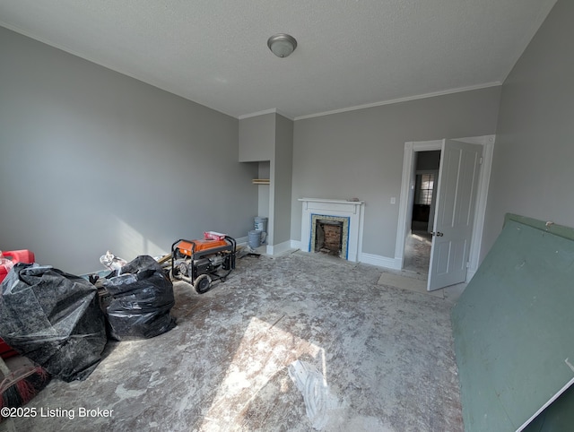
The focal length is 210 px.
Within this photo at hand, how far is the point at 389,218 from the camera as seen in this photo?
3.87m

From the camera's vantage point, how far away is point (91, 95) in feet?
8.76

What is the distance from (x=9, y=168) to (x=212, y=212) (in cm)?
253

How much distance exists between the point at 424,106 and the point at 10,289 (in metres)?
5.00

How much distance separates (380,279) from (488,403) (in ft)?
7.45

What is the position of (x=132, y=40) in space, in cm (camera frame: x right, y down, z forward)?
(-164, -186, 228)

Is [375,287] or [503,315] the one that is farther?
[375,287]

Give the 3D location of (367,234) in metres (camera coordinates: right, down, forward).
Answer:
(1.54, 0.35, 4.12)

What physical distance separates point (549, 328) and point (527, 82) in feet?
7.53

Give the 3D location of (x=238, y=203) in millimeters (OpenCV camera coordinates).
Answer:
(-1099, -292, 4828)

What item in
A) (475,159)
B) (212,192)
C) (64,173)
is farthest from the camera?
(212,192)

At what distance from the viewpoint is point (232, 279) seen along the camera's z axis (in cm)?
327

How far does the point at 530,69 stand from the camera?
2.02 meters

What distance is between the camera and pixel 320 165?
4500 mm

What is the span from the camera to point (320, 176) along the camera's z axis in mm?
4531

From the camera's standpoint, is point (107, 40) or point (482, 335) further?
point (107, 40)

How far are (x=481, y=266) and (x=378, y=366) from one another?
1.53m

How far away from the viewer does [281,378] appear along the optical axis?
5.18 feet

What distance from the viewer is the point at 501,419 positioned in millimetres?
1049

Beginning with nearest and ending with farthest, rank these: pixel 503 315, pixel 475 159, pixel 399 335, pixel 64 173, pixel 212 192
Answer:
1. pixel 503 315
2. pixel 399 335
3. pixel 64 173
4. pixel 475 159
5. pixel 212 192

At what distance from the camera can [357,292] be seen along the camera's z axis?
9.72ft

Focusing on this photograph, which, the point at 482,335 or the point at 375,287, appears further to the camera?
the point at 375,287

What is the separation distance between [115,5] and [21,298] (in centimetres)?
241
